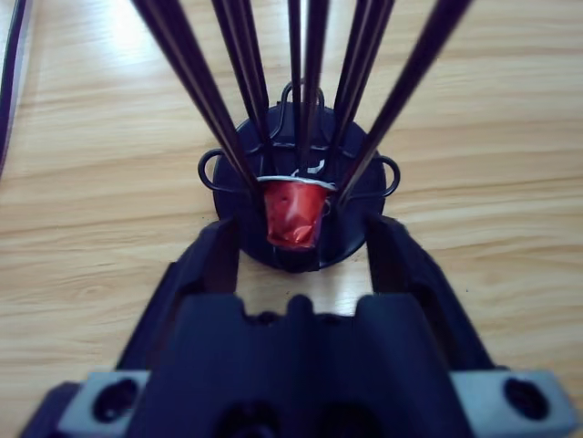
Find the depth of the spot at (x=480, y=275). Use m. Number only.
0.173
Find the depth of the spot at (x=350, y=228). Use m. Number only.
0.166
Find the depth of the spot at (x=493, y=24). Use m. Number only.
0.197
Find the depth of the spot at (x=567, y=133). Use m. Number only.
0.187
